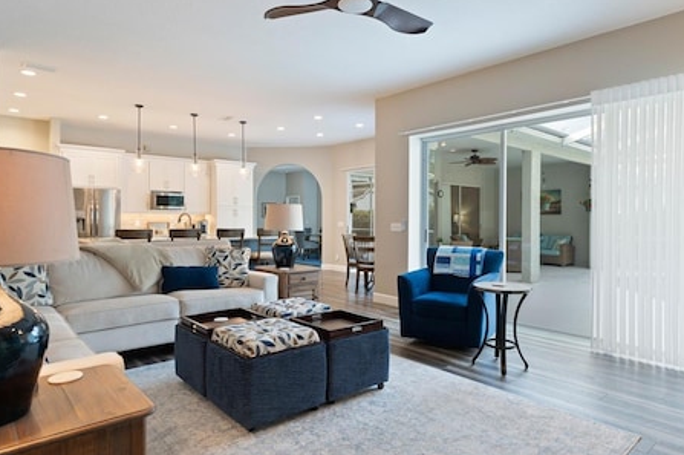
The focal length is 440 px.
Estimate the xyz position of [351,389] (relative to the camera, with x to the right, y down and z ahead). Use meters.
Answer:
(0.06, 1.06, 2.93)

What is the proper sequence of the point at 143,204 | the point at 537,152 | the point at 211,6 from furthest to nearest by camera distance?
1. the point at 143,204
2. the point at 537,152
3. the point at 211,6

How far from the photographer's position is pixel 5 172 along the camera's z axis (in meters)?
1.10

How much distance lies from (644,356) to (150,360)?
4.15 meters

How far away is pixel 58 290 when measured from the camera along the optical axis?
12.3 ft

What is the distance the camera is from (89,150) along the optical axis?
787cm

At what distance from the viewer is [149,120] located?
757cm

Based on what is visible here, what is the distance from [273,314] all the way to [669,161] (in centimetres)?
339

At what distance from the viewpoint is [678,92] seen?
3.47m

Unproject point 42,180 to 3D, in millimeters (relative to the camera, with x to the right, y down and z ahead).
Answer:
(-782, -125, 1166)

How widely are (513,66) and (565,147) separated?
4.03ft

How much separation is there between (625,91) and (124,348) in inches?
188

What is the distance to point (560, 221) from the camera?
5.54 meters

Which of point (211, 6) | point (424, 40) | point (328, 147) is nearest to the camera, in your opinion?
point (211, 6)

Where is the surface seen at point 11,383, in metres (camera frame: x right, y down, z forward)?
(-0.88, 0.41, 1.20)

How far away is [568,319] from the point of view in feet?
16.4

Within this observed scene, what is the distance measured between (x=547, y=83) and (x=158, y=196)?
704 cm

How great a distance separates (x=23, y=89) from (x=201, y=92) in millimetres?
2293

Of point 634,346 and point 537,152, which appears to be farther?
point 537,152

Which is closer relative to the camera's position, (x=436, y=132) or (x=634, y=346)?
(x=634, y=346)

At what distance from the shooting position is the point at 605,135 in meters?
3.89

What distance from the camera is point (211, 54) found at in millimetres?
4484

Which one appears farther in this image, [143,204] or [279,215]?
[143,204]
